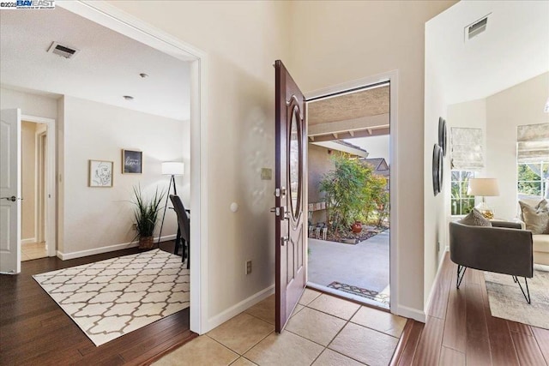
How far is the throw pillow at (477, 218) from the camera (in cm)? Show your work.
Edges: (459, 222), (491, 222)
Physical span ≈ 36.7 cm
Span in the image = 491 − 459 = 32 px
Focal length ≈ 250 px
Distance from the camera = focal length × physical span ÷ span in the image = 250 × 36.7 ÷ 32 = 286.7 cm
